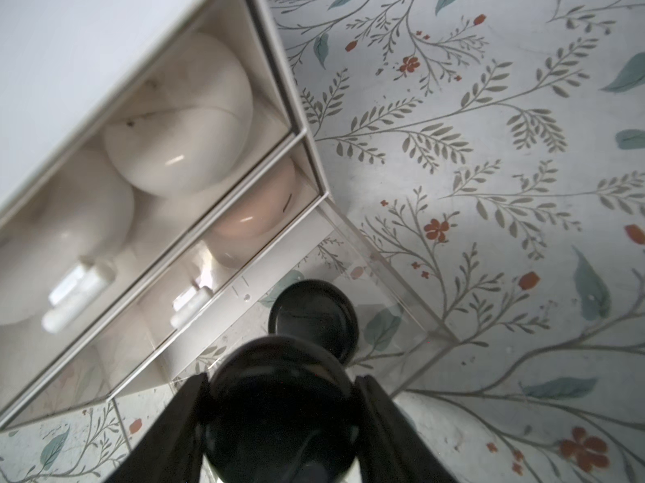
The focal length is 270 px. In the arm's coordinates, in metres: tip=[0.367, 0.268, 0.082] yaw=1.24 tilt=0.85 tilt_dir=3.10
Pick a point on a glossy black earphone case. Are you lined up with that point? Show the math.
Glossy black earphone case: pixel (277, 425)
Going straight down, the gripper lands at: (285, 390)
Error right in the image ~ 0.003 m
Error up in the image ~ -0.005 m
Image right, in the arm's axes = (cos(yaw), sin(yaw)) = (cos(1.24), sin(1.24)) = (0.325, 0.946)
Image up, in the arm's axes = (-sin(yaw), cos(yaw)) = (-0.946, 0.325)
Move = error right * image right + error up * image up = 0.003 * (0.325, 0.946) + (-0.005) * (-0.946, 0.325) = (0.006, 0.001) m
Target = tip + move = (0.367, 0.268) + (0.006, 0.001) = (0.373, 0.269) m
Length of the move = sqrt(0.006**2 + 0.001**2) = 0.006 m
Lined up (within 0.02 m)? 0.006 < 0.02, so yes
